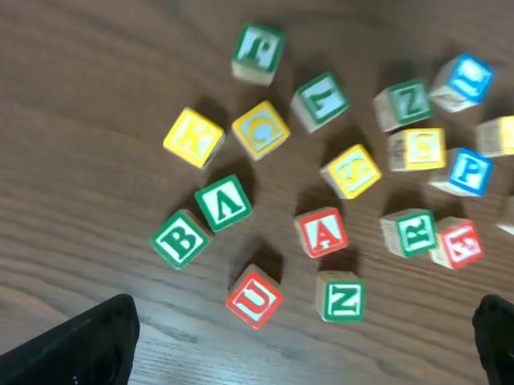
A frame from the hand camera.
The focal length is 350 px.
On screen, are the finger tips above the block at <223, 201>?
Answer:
No.
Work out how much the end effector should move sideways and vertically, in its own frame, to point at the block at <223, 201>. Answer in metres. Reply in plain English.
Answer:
The gripper should go 0.054m left and 0.038m down.
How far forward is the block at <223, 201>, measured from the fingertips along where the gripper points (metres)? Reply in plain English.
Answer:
0.140m from the fingertips.
